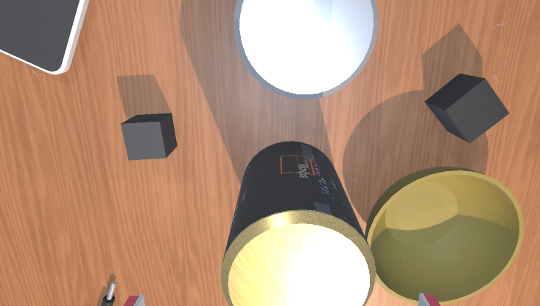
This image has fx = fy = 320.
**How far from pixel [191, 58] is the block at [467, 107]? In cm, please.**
Around 18.6 centimeters, point to point.

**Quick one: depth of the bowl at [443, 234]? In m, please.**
About 0.263 meters from the camera.

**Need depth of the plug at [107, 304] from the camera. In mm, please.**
The depth is 287 millimeters.

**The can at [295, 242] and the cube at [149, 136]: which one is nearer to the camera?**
That would be the can.

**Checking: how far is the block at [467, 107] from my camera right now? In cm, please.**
Roughly 20.2 centimeters from the viewpoint.

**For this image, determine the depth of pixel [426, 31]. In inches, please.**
The depth is 8.5 inches.

